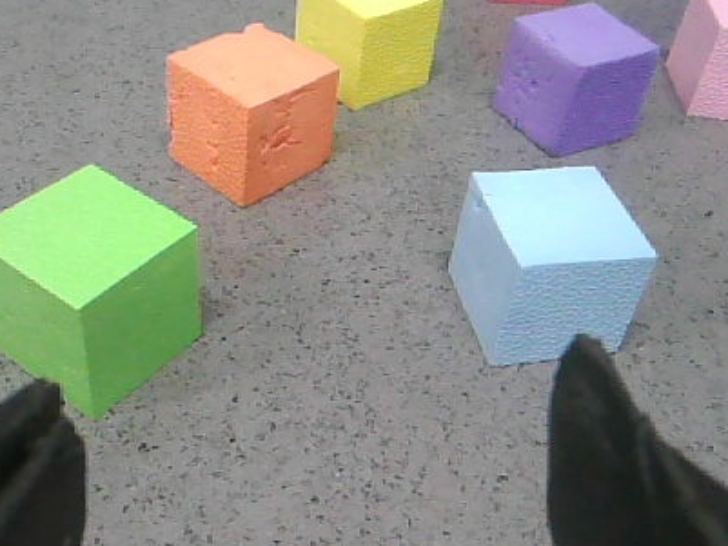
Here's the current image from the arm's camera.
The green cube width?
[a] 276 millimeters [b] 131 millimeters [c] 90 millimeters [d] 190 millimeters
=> [c] 90 millimeters
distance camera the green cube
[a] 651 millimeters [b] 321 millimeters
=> [b] 321 millimeters
